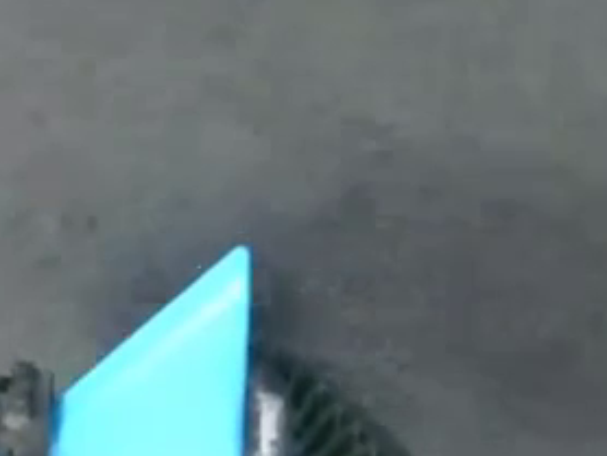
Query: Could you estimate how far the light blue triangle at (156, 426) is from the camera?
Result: 122 mm.
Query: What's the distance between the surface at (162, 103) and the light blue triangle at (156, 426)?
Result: 40 mm.
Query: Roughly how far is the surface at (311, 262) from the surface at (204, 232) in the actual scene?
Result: 15 mm.
